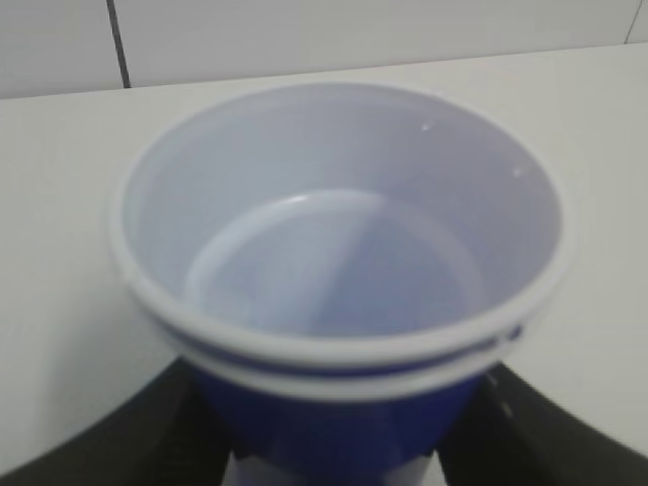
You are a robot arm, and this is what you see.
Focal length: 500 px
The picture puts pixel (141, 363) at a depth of 15.2 centimetres.
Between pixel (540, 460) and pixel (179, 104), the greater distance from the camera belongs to pixel (179, 104).
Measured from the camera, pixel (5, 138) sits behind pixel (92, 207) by 3.5 centimetres.
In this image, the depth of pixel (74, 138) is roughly 24.7 centimetres.
